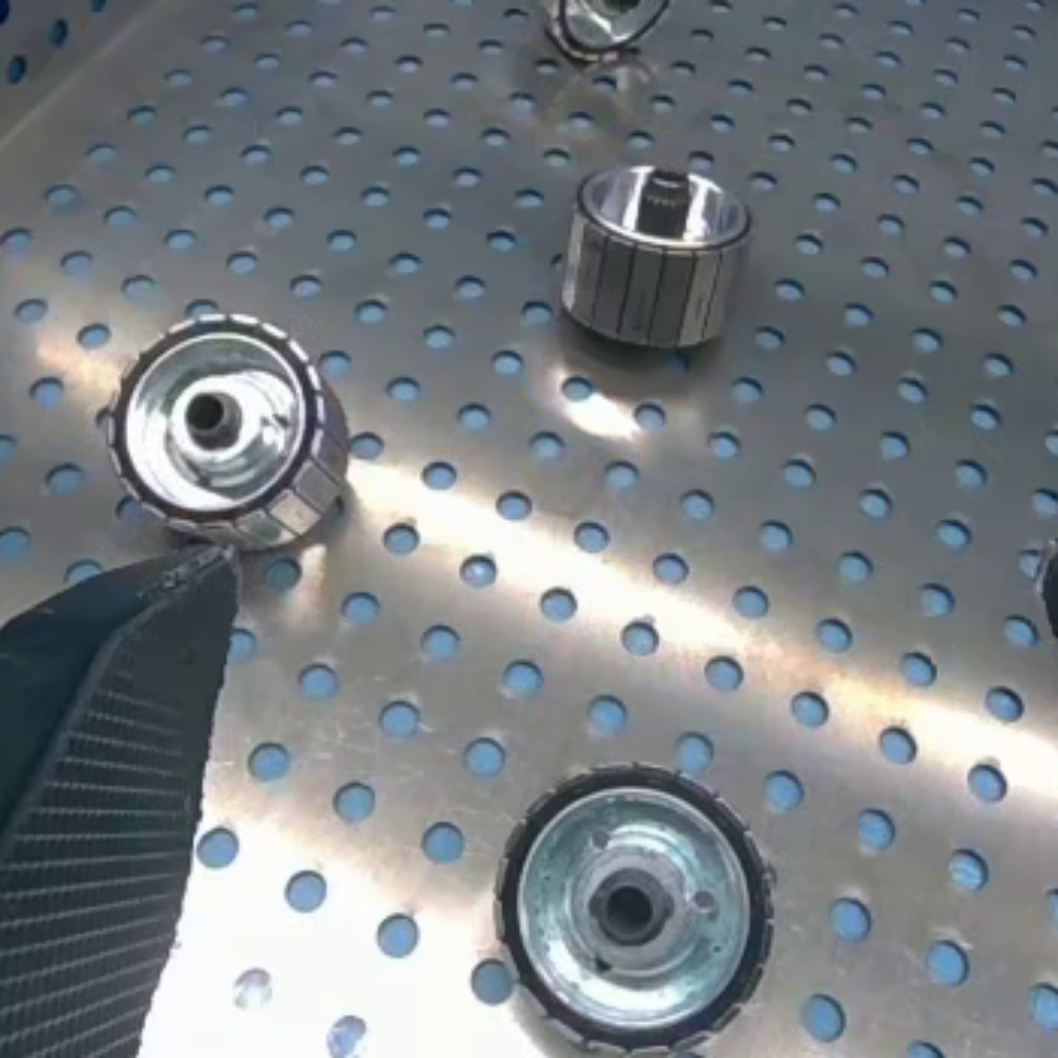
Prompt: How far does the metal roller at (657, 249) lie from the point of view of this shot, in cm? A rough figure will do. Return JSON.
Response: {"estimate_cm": 24}

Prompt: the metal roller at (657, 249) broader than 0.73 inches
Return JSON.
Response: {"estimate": true}

